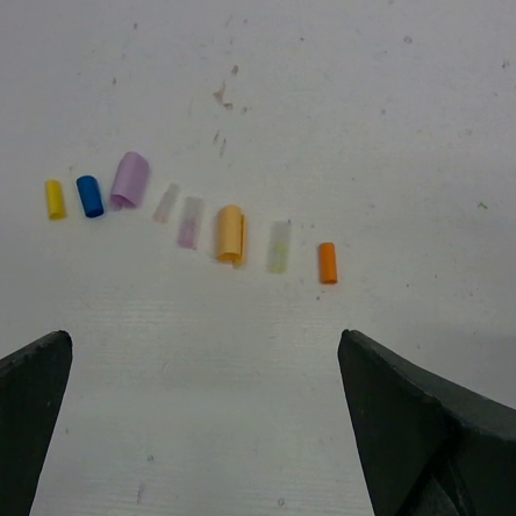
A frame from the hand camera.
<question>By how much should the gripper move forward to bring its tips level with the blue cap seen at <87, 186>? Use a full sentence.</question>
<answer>For the fingertips to be even with the blue cap seen at <87, 186>, the arm must advance 20.1 cm.</answer>
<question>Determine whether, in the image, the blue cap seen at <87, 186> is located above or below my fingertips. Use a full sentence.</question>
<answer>The blue cap seen at <87, 186> appears above the fingertips in the image.</answer>
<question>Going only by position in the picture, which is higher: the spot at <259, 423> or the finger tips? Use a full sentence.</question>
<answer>The finger tips are higher in the picture.</answer>
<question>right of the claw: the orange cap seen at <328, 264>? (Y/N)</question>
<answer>Y</answer>
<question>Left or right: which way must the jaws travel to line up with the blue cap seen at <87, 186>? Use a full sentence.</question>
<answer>With respect to the fingers, the blue cap seen at <87, 186> is located on the left.</answer>
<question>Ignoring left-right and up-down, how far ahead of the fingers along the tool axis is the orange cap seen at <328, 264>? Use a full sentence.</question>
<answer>Along the gripper's pointing direction, the orange cap seen at <328, 264> lies ahead of the fingertips by 14.8 cm.</answer>
